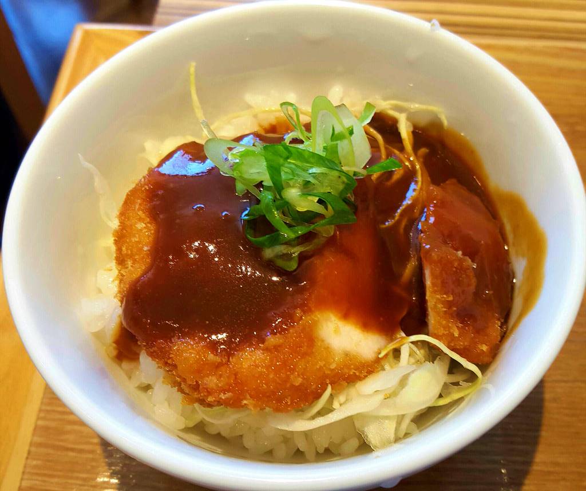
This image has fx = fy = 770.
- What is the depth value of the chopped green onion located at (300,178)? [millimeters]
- I'd say 155 millimeters.
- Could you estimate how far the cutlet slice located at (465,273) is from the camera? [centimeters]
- 16.1 centimeters.
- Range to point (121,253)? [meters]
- About 0.169 meters.
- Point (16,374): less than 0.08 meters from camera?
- no
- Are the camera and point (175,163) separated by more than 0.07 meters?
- yes
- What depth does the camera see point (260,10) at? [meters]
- The depth is 0.182 meters.
